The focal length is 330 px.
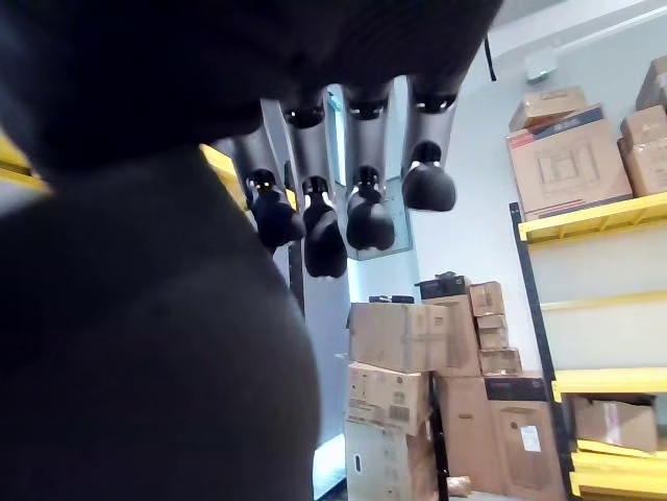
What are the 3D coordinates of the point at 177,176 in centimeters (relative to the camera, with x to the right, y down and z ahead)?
(-3.2, -2.0, 7.4)

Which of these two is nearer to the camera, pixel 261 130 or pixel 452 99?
pixel 452 99

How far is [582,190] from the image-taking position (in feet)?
3.37

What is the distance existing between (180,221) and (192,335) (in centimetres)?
2.7

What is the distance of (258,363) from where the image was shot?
0.07 m

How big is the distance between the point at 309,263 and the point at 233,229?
6.7 centimetres

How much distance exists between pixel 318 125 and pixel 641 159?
49.57 inches

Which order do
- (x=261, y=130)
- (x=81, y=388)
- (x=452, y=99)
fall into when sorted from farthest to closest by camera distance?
(x=261, y=130) → (x=452, y=99) → (x=81, y=388)

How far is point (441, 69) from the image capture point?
0.225 feet

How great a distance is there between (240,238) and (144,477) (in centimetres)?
4.7

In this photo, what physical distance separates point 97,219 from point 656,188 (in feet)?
4.35

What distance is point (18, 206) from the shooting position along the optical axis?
0.218ft

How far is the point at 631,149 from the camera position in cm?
94.6

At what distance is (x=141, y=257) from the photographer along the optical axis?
0.223ft

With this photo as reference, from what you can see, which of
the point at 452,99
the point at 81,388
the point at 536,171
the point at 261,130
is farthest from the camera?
the point at 536,171

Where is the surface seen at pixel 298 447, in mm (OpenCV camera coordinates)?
(-5, 44, 79)

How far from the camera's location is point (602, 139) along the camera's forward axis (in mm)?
1009

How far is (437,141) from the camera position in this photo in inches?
4.54

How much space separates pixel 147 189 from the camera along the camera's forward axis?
0.07 meters

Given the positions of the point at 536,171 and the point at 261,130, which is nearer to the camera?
the point at 261,130

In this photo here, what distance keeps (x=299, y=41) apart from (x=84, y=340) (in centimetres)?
6.2

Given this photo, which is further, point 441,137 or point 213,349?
point 441,137

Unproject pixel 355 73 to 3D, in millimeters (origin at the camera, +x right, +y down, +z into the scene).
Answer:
(7, -37, 63)
